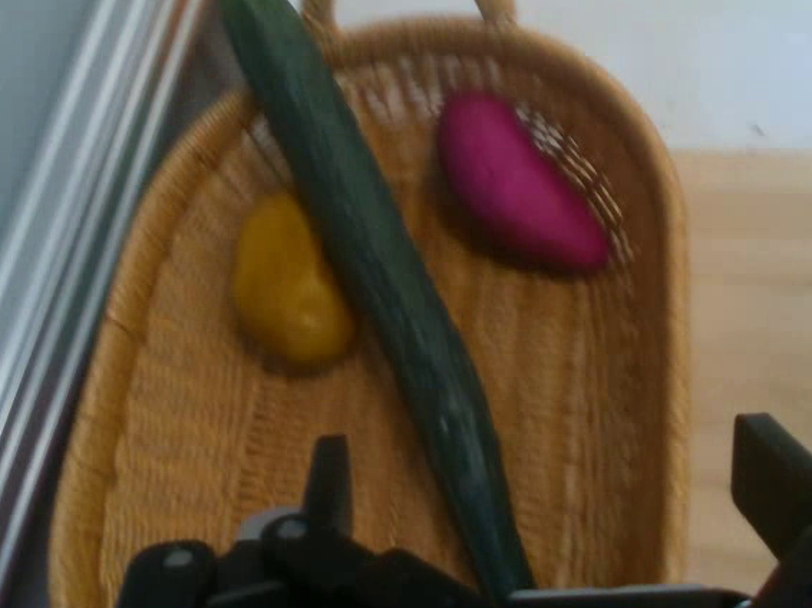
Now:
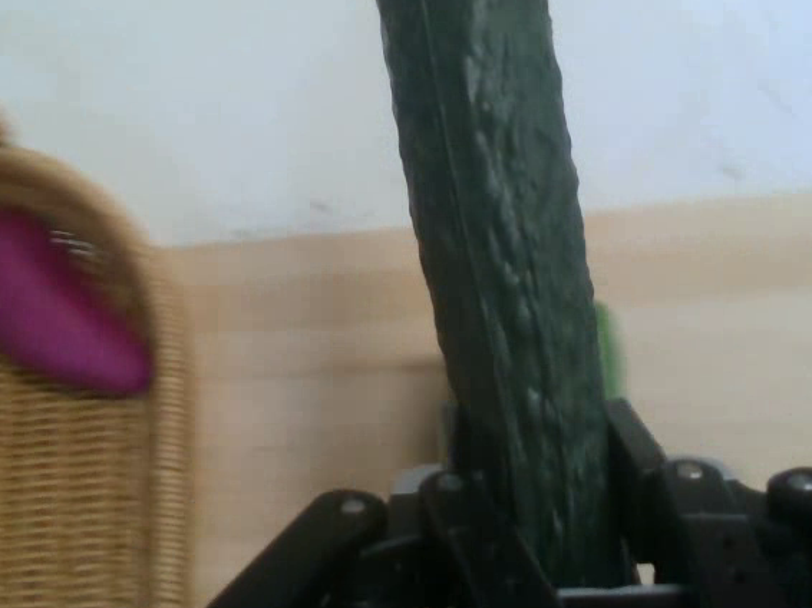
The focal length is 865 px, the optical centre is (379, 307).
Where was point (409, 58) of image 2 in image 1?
out of view
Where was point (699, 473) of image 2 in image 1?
out of view
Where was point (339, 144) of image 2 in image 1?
[804, 75]
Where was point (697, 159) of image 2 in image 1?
out of view
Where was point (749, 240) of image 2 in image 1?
out of view
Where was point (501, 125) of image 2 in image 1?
out of view
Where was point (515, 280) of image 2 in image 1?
out of view
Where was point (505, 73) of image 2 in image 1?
out of view
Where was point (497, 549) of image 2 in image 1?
on the gripper
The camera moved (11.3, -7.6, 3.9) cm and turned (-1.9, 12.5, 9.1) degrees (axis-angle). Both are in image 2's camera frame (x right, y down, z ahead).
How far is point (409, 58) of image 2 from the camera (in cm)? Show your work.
In image 1: out of view, so can't triangulate
Depth by eye: about 15.7 cm
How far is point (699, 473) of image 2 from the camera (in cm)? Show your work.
In image 1: out of view, so can't triangulate
Depth by eye: about 13.8 cm
